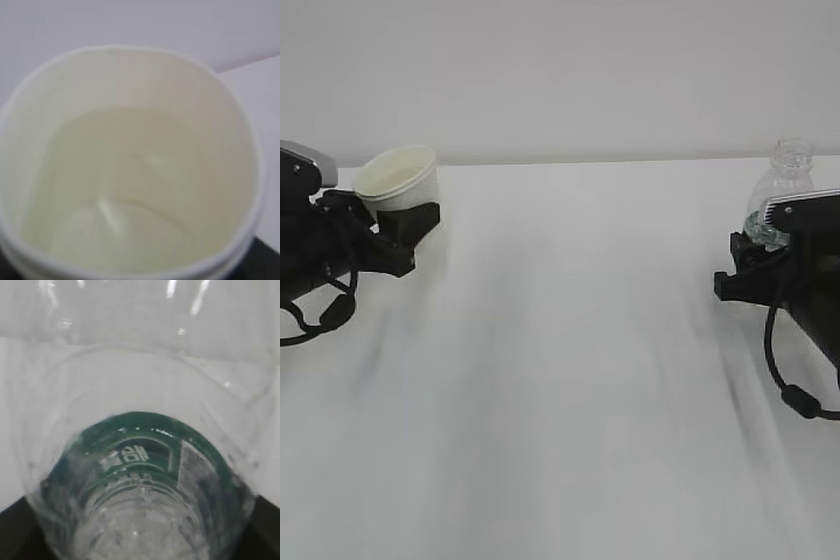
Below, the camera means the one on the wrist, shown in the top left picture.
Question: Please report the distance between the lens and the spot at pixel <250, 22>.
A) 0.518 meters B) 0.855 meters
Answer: A) 0.518 meters

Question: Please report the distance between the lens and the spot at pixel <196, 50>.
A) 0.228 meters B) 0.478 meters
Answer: B) 0.478 meters

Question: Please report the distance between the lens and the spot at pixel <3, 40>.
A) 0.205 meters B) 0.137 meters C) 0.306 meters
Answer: C) 0.306 meters

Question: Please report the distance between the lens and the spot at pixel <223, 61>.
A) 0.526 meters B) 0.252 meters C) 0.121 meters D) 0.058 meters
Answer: A) 0.526 meters

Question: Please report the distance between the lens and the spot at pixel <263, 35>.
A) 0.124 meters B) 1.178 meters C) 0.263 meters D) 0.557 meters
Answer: D) 0.557 meters

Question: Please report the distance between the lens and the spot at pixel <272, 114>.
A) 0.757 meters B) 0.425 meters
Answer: B) 0.425 meters

